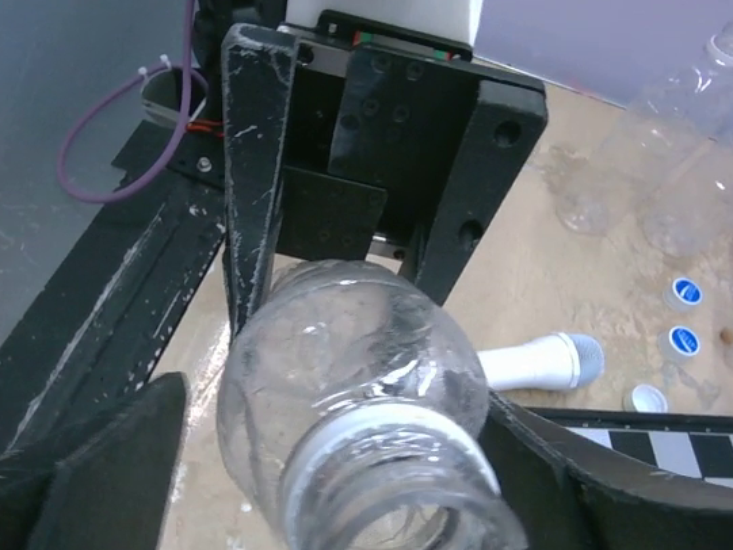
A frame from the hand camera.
Does hugging the right side of the frame give more or less clearance from the bottle at (x=680, y=110) than hugging the left side?
A: less
B: more
A: less
Suppose the image were accidentally flipped horizontally. Would the white microphone at (x=560, y=361) then show up to the left or right of the bottle at (x=680, y=110)?
A: left
B: right
B: right
To move the white microphone at (x=560, y=361) toward the middle of the image, do I slide it left or right?
A: right
B: left
B: left
Plotting raw top-origin pixel (x, y) centers on a standard y-up chart, which point sits nearer the chart's bottom, the bottle at (x=680, y=110) or the white microphone at (x=560, y=361)?
A: the bottle
B: the white microphone
A: the bottle
